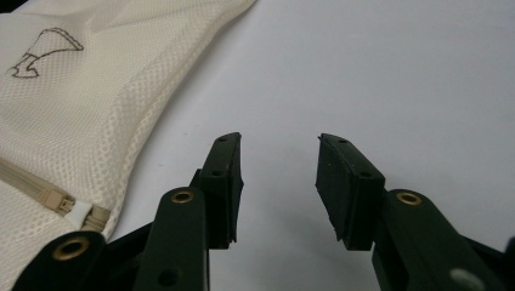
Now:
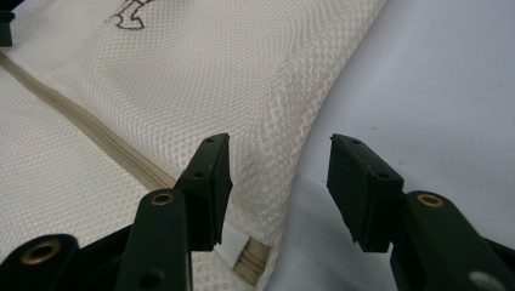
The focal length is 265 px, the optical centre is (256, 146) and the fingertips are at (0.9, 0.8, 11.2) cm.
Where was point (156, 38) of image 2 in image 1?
[49, 83]
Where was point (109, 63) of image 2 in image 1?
[3, 105]
